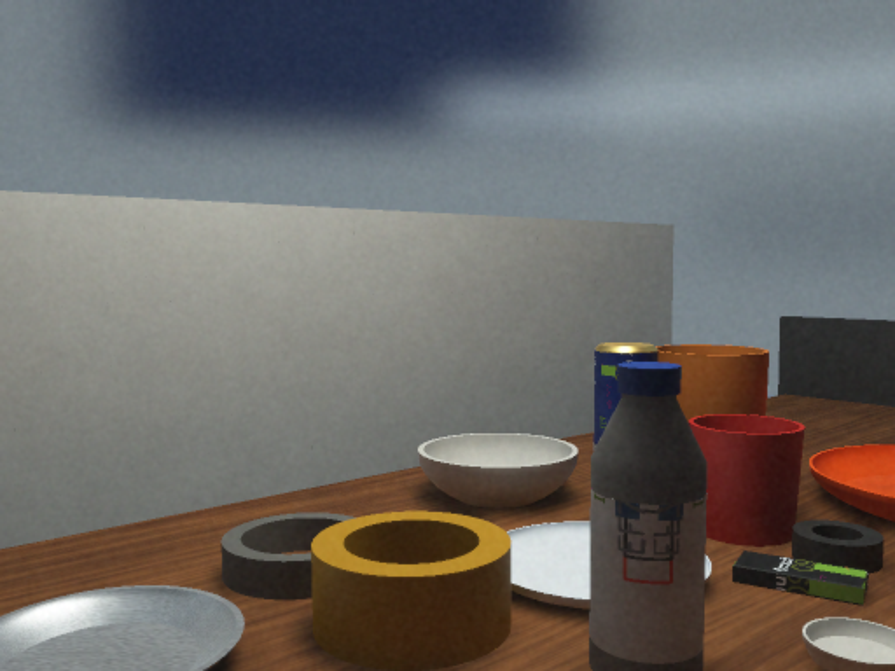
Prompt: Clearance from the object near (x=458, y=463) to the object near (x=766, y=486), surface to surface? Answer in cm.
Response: 9.7

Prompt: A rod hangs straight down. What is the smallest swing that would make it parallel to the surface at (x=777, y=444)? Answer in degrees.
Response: 3

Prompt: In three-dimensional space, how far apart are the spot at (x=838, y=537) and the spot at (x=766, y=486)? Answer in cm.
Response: 5.8

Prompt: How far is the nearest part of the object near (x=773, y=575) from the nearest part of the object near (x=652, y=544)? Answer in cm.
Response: 11.0

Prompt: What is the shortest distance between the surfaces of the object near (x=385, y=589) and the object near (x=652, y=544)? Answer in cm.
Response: 4.6

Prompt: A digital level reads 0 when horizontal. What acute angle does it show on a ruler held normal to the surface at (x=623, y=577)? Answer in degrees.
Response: 0

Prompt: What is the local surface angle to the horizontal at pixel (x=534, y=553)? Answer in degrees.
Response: 2

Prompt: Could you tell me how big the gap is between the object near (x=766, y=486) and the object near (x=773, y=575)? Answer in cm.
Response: 4.4

